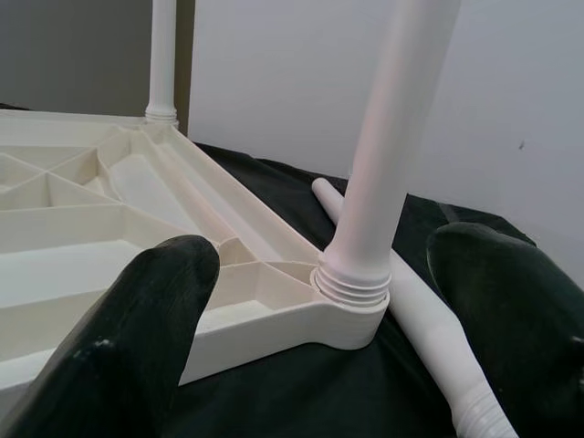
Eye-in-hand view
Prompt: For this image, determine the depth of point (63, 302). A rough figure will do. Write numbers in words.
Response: eighteen centimetres

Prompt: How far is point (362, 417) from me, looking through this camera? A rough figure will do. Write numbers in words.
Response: nineteen centimetres

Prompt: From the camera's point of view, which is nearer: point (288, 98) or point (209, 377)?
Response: point (209, 377)

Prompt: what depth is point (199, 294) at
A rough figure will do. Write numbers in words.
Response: nine centimetres

